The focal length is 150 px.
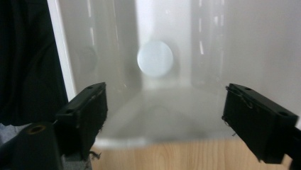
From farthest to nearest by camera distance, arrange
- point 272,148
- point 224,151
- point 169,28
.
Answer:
point 224,151, point 169,28, point 272,148

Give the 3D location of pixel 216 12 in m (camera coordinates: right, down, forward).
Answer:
(0.090, -0.100, 0.210)

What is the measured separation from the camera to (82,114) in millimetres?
68

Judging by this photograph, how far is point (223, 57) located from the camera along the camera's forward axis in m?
0.224

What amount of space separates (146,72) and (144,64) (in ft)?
0.040

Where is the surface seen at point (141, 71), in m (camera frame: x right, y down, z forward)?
(-0.013, -0.020, 0.232)

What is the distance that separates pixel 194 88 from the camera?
238 mm

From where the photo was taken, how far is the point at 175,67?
0.231 meters

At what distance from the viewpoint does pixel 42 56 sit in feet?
0.827

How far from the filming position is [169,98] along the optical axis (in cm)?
23.7

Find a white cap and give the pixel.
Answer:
(155,58)

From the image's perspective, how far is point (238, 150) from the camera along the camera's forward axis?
269mm

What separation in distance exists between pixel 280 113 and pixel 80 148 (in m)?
0.088

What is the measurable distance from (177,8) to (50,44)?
206mm

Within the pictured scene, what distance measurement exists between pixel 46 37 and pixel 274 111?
29.8 cm

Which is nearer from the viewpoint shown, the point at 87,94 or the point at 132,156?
the point at 87,94

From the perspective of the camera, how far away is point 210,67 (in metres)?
0.231

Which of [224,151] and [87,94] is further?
[224,151]
